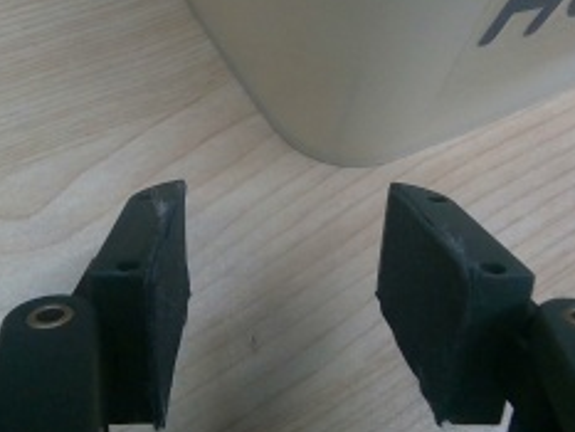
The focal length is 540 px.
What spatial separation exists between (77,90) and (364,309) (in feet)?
0.338

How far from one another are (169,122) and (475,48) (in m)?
0.082

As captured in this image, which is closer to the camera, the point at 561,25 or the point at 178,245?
the point at 178,245

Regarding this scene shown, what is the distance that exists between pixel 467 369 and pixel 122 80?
0.411ft

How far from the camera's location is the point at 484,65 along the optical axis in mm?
126

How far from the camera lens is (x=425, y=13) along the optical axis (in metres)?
0.101

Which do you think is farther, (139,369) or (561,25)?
(561,25)

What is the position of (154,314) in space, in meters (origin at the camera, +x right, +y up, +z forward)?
(-0.019, -0.014, 0.075)

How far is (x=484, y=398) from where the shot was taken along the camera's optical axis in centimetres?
8.2

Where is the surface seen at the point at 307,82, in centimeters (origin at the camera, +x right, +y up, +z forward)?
(0.4, 3.2, 12.9)

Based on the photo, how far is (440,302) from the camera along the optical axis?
0.084m

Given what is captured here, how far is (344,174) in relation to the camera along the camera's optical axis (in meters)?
0.149

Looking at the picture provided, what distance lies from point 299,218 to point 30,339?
0.282ft

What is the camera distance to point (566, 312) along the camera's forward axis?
74 millimetres

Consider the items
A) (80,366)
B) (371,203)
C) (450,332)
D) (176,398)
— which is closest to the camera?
(80,366)

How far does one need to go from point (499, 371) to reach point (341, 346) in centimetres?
5.1

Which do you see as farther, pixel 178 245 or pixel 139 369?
pixel 178 245

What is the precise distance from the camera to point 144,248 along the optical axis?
8.0 cm

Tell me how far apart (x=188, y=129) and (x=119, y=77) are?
29 mm

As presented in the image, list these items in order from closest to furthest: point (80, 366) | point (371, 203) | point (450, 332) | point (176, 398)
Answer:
point (80, 366) → point (450, 332) → point (176, 398) → point (371, 203)

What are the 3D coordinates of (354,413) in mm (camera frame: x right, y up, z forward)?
(14, -44, 121)

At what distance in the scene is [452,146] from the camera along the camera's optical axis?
158 millimetres

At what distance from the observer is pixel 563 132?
0.539 feet
